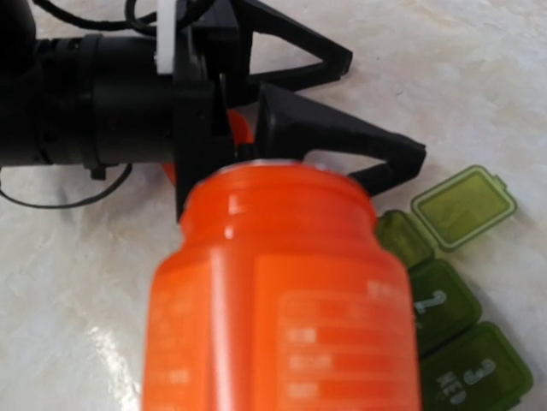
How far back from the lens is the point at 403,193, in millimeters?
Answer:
About 206 millimeters
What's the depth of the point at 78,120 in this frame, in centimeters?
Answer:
About 16.1 centimeters
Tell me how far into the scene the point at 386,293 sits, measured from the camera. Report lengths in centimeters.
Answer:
About 6.9 centimeters
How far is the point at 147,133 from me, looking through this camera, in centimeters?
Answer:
About 17.0 centimeters
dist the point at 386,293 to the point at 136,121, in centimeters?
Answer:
About 13.0 centimeters
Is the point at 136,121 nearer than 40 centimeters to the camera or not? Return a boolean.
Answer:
True
